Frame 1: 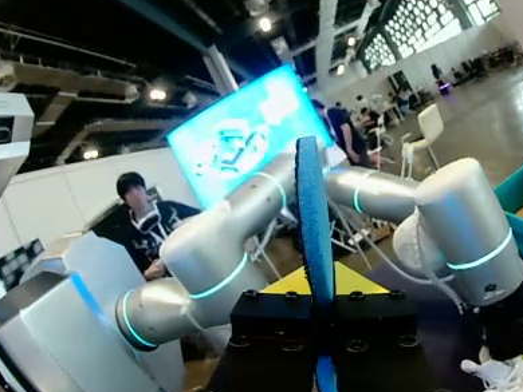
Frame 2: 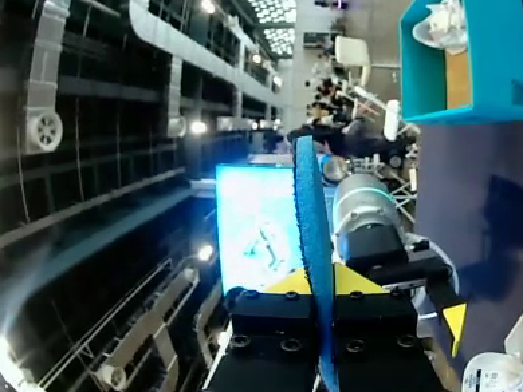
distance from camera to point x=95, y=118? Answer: 4.29 metres
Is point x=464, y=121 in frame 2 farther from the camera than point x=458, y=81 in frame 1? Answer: no
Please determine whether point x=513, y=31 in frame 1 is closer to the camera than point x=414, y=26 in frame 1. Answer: yes
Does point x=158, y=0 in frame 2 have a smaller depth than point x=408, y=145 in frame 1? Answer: no
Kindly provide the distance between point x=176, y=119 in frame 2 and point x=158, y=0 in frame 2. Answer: 2.77 metres
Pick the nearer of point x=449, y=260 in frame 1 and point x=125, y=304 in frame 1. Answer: point x=449, y=260 in frame 1
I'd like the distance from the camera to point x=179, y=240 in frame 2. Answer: 6.70 metres
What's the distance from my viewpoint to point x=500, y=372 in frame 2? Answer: 0.23 metres
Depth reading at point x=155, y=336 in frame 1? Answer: 0.45 metres
